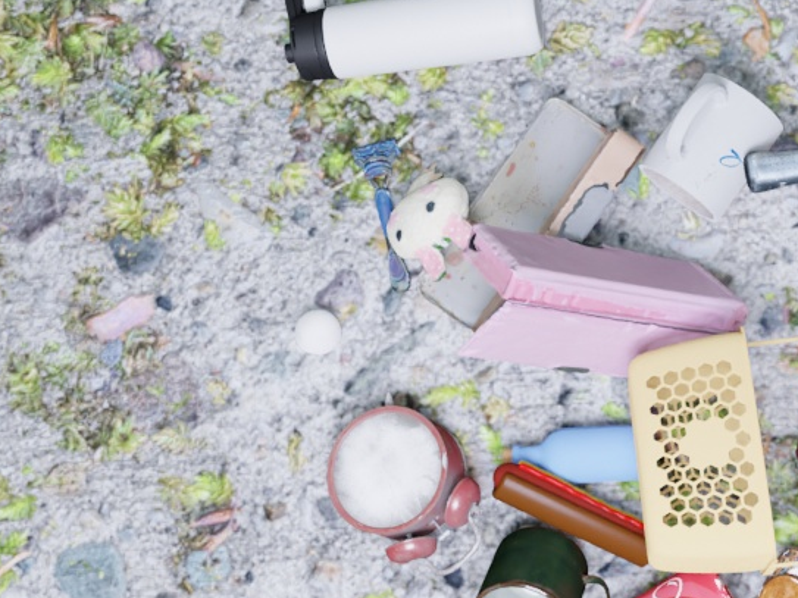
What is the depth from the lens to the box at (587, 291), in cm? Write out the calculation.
Opposite edges: (471, 264), (747, 308)
Physical span across the view ~ 22.7 cm
Apparent span = sqrt((747 - 471)**2 + (308 - 264)**2) = 279 px
Focal length ~ 1350 px
Distance from the camera = focal length * physical span / apparent span = 1350 * 22.7 / 279 = 109.8 cm
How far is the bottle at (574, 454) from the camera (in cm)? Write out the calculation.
Opposite edges: (510, 459), (635, 450)
Physical span across the view ~ 10.7 cm
Apparent span = sqrt((635 - 510)**2 + (459 - 450)**2) = 125 px
Distance from the camera = focal length * physical span / apparent span = 1350 * 10.7 / 125 = 115.6 cm
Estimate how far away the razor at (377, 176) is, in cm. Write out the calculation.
Opposite edges: (363, 145), (406, 287)
Physical span across the view ~ 13.3 cm
Apparent span = sqrt((406 - 363)**2 + (287 - 145)**2) = 148 px
Distance from the camera = focal length * physical span / apparent span = 1350 * 13.3 / 148 = 121.3 cm
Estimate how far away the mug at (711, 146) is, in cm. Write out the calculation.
Opposite edges: (753, 94), (675, 198)
Physical span across the view ~ 11.0 cm
Apparent span = sqrt((753 - 675)**2 + (198 - 94)**2) = 130 px
Distance from the camera = focal length * physical span / apparent span = 1350 * 11.0 / 130 = 114.2 cm
